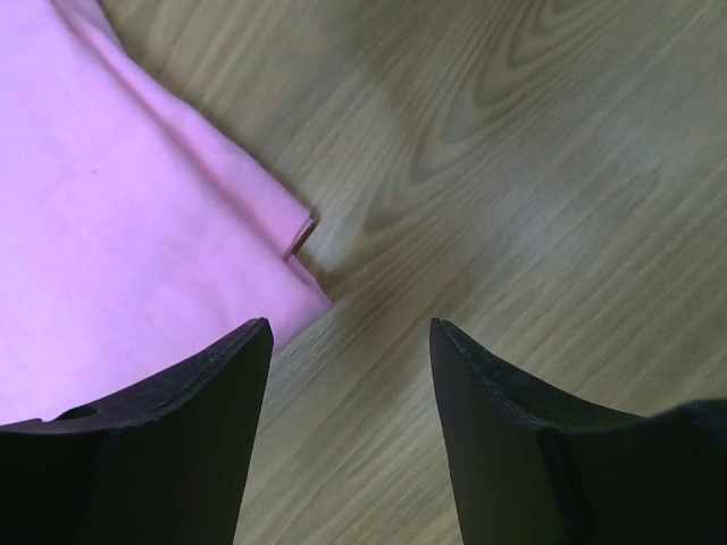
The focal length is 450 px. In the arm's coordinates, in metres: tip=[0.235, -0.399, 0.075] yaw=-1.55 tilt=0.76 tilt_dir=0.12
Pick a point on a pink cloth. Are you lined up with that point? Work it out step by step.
Pink cloth: at (148, 237)
Going straight down, the gripper lands at: (365, 298)
Error right in the picture ≈ -0.086 m
Error up in the picture ≈ 0.029 m
Picture right, in the arm's axes = (cos(yaw), sin(yaw)) = (cos(-1.55), sin(-1.55)) = (0.021, -1.000)
Picture up, in the arm's axes = (-sin(yaw), cos(yaw)) = (1.000, 0.021)
Move = error right × picture right + error up × picture up = -0.086 × (0.021, -1.000) + 0.029 × (1.000, 0.021) = (0.027, 0.087) m
Goal = tip + move = (0.235, -0.399) + (0.027, 0.087) = (0.262, -0.312) m
Length of the move = √(0.027² + 0.087²) = 0.091 m
Lined up (within 0.02 m)? 0.091 ≥ 0.02, so no
